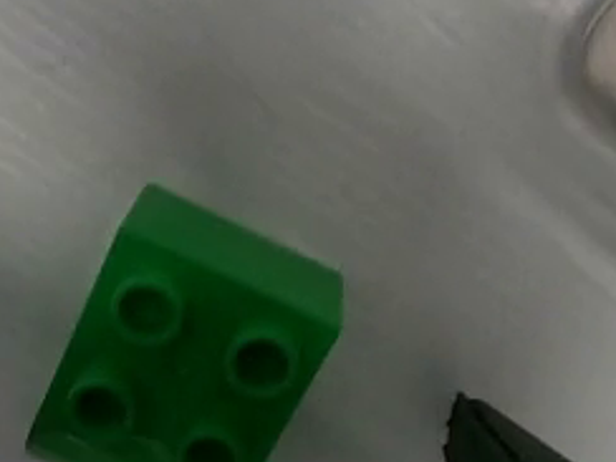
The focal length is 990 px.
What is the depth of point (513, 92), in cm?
13.0
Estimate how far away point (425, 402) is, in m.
0.150
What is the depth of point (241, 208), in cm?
13.9
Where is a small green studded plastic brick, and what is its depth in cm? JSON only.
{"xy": [210, 324], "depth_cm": 12.6}
